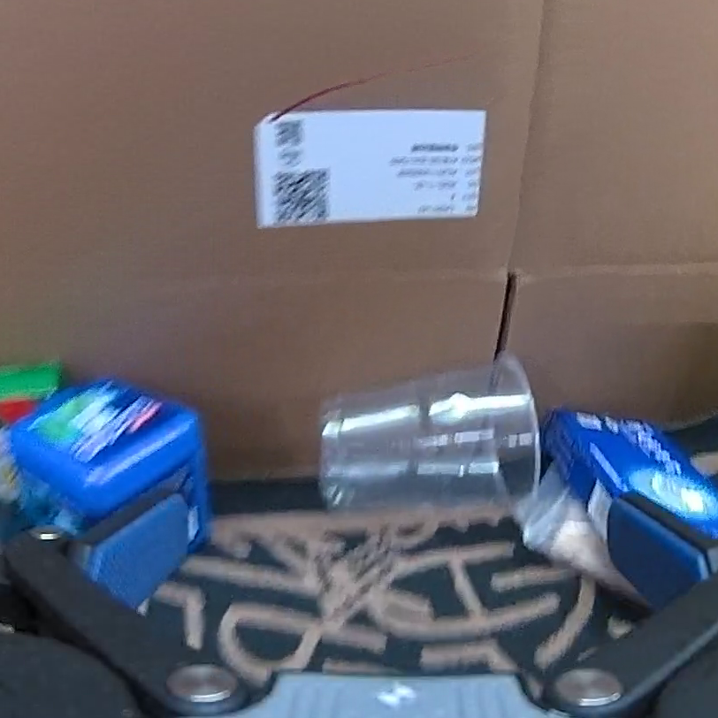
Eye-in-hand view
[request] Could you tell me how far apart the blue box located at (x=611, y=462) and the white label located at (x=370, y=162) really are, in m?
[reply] Best guess: 0.153 m.
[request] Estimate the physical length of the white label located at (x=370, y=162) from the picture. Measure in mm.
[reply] My estimate is 82 mm.
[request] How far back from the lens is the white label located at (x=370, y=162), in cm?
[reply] Somewhere near 22.7 cm.
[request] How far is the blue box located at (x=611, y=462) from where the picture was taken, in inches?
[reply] 10.2 in from the camera.
